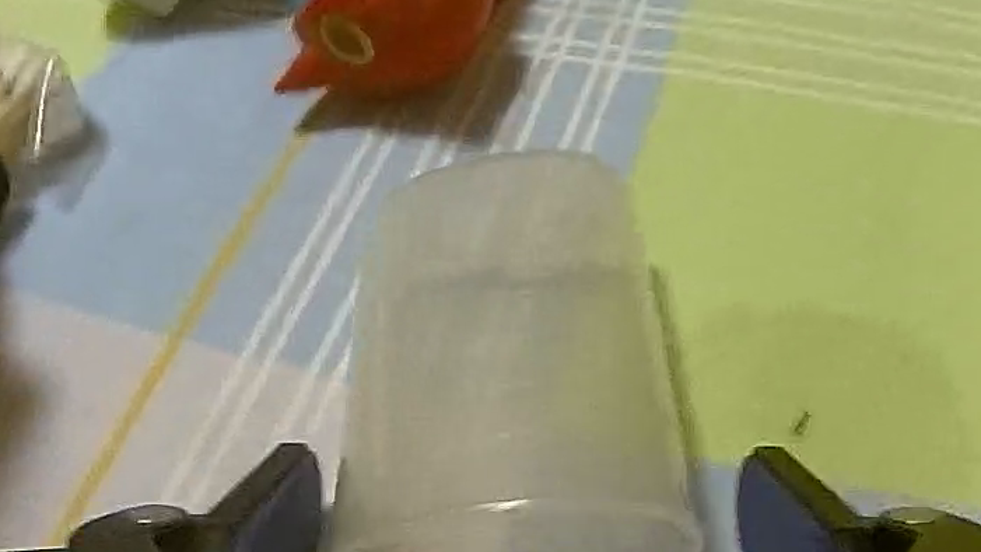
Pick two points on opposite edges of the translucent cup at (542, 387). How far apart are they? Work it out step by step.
True size ~ 4.4 cm
Opposite edges: (346, 404), (673, 376)
Size in the image = sqrt((673 - 346)**2 + (404 - 376)**2) = 328 px
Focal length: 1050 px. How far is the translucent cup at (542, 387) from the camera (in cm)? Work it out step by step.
Depth = focal length * true size / size in the image = 1050 * 4.4 / 328 = 14.1 cm
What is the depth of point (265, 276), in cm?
21.0
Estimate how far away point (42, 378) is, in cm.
19.4
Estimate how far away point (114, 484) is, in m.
0.177
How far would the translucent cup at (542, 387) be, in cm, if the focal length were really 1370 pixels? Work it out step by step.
Depth = focal length * true size / size in the image = 1370 * 4.4 / 328 = 18.4 cm
